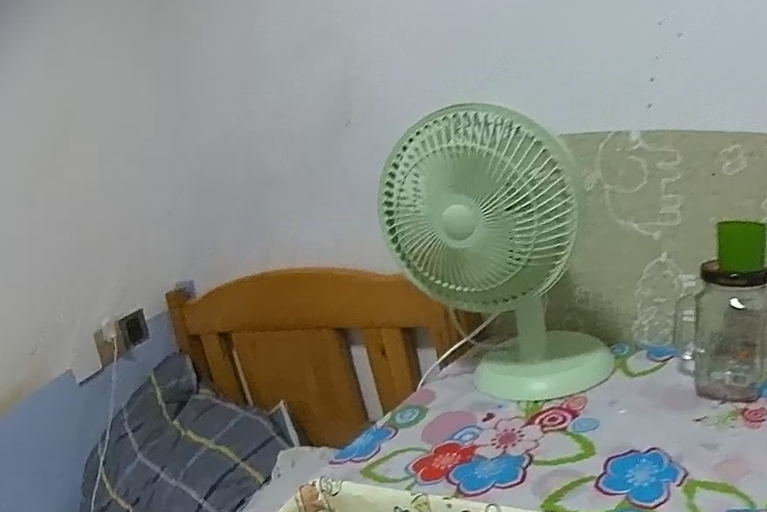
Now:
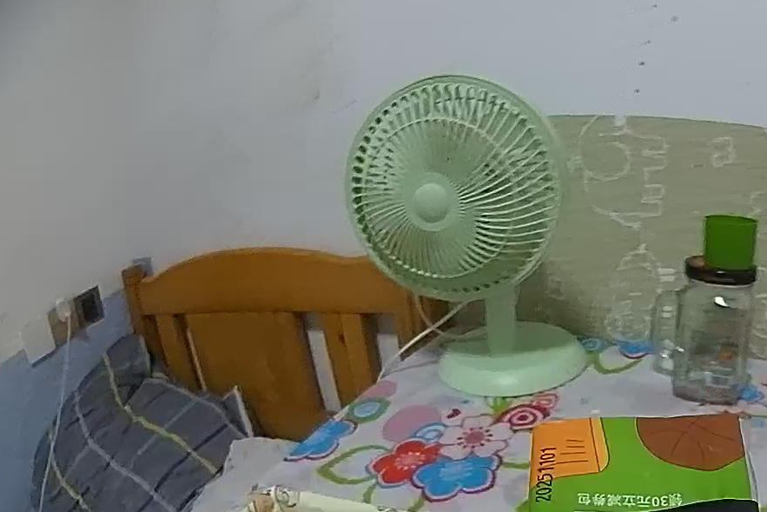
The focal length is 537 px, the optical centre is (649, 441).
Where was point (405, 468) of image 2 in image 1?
[442, 467]
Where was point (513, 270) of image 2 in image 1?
[539, 282]
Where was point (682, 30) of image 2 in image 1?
[687, 45]
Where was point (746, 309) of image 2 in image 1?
[761, 309]
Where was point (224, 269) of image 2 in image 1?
[267, 290]
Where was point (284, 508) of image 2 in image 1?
[328, 497]
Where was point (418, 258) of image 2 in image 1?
[448, 274]
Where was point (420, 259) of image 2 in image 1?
[451, 274]
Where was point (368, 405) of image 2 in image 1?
[408, 412]
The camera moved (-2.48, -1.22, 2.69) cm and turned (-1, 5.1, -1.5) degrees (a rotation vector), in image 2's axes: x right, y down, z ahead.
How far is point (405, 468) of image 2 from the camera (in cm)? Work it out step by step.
Match in image 1: (442, 467)
Lens distortion: too large to triangulate
Depth: about 42.9 cm
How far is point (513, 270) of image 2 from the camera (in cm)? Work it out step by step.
Match in image 1: (539, 282)
Lens distortion: too large to triangulate
Depth: about 45.9 cm
